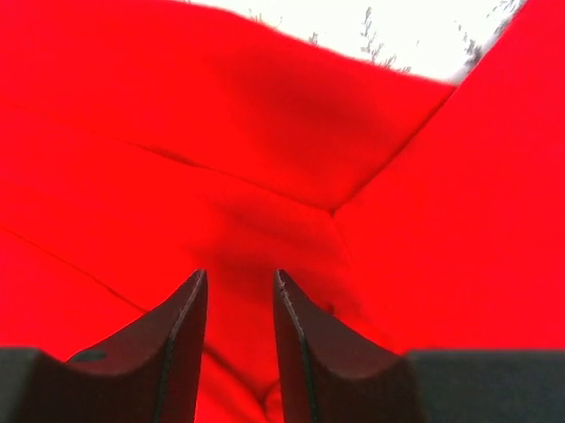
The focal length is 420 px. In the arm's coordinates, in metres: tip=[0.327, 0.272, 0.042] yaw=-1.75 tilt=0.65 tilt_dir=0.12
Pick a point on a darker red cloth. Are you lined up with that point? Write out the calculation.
Darker red cloth: pixel (112, 141)
Where the gripper would land if it went straight down: (251, 258)
Offset right in the image ≈ -0.058 m
Offset up in the image ≈ 0.046 m
Image right, in the arm's axes = (cos(yaw), sin(yaw)) = (cos(-1.75), sin(-1.75)) = (-0.178, -0.984)
Image up, in the arm's axes = (-sin(yaw), cos(yaw)) = (0.984, -0.178)
Move = offset right * image right + offset up * image up = -0.058 * (-0.178, -0.984) + 0.046 * (0.984, -0.178) = (0.056, 0.049) m
Goal = tip + move = (0.327, 0.272) + (0.056, 0.049) = (0.383, 0.321) m
Distance to move = sqrt(0.056^2 + 0.049^2) = 0.074 m
Lined up (within 0.02 m)? 0.074 >= 0.02, so no
